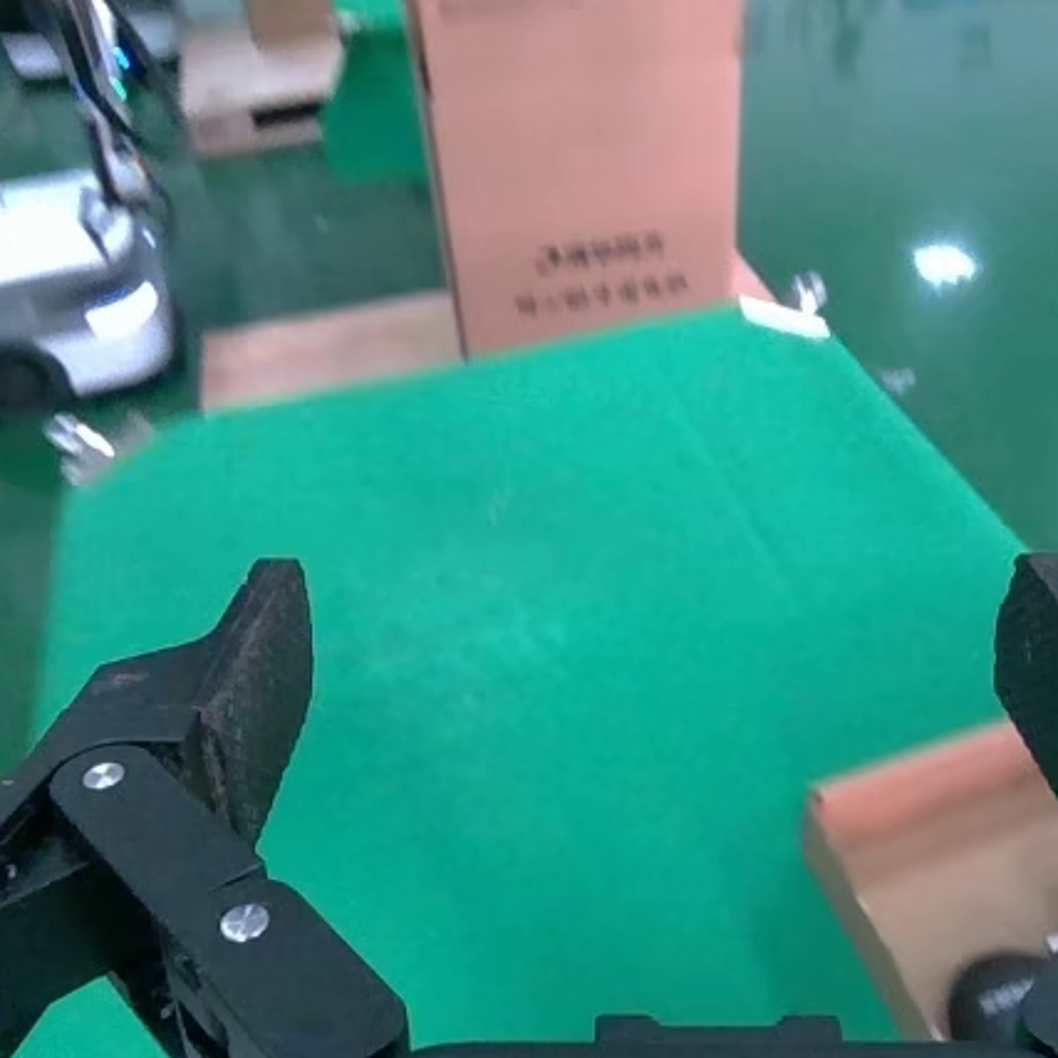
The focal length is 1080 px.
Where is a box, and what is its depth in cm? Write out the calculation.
Location: (573, 43)
Edge pixels: (427, 143), (737, 143)
Apparent size = 737 - 427 = 310 px
True size ≈ 39.1 cm
Distance = focal length · true size / apparent size = 1080 · 39.1 / 310 = 136.2 cm
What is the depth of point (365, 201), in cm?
253.4
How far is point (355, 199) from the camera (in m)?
2.537
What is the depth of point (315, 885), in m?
0.519
